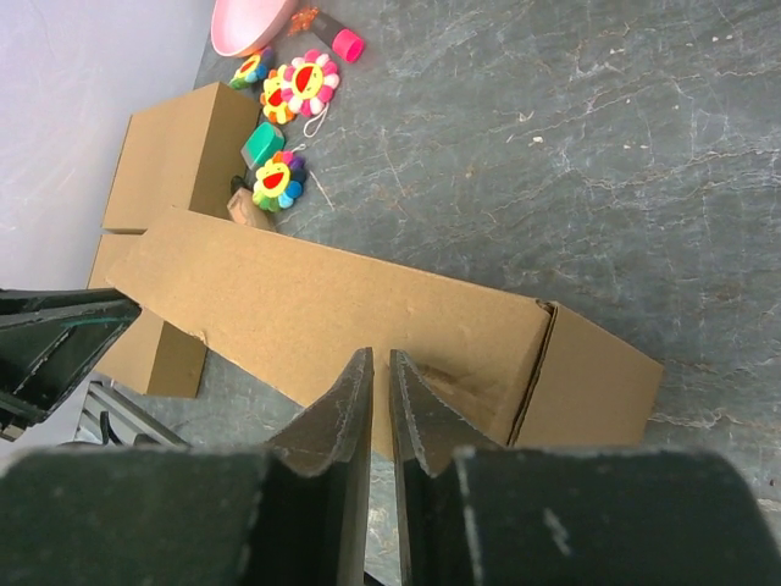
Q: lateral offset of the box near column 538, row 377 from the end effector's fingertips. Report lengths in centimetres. Close to 4.5 centimetres right.
